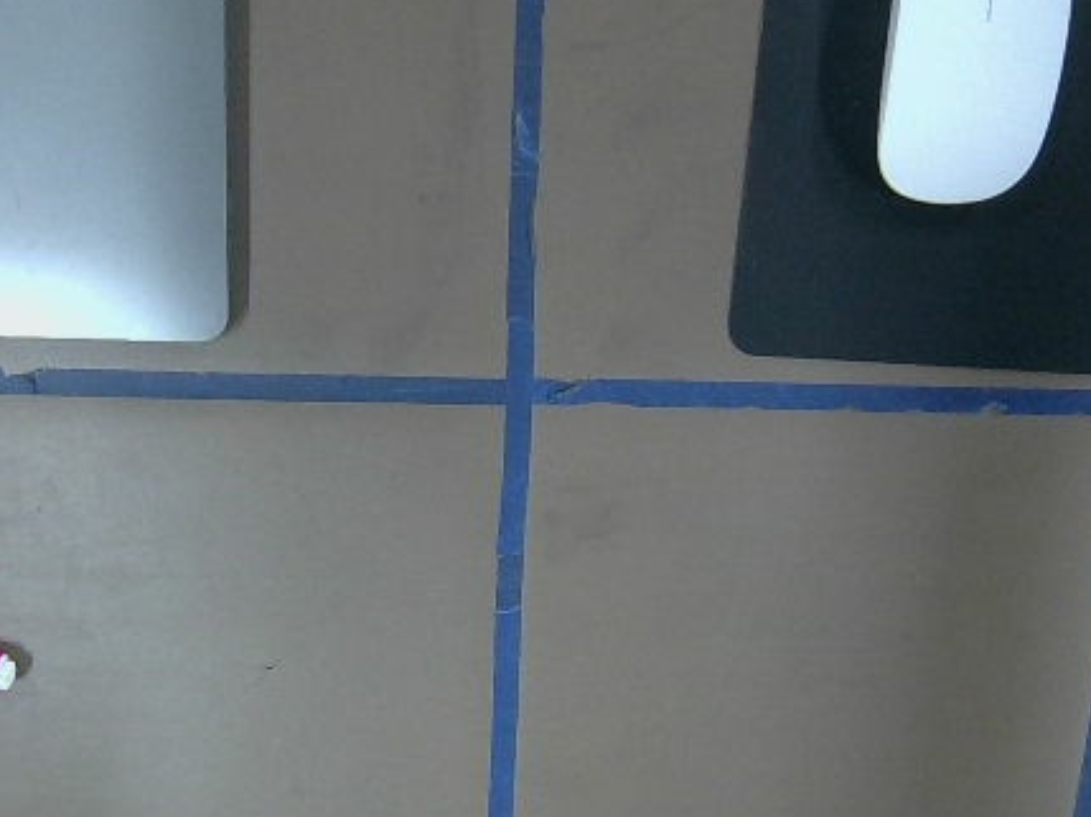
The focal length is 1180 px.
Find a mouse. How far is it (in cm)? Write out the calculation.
Location: (980, 75)
Edges: (887, 60), (1058, 81)
Span in pixels = √((1058 − 887)² + (81 − 60)²) = 172 px
Actual span ≈ 5.9 cm
Distance = focal length × actual span / span in pixels = 1180 × 5.9 / 172 = 40.5 cm
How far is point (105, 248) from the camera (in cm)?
41.9
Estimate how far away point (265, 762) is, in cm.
47.2
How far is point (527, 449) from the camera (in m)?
0.44
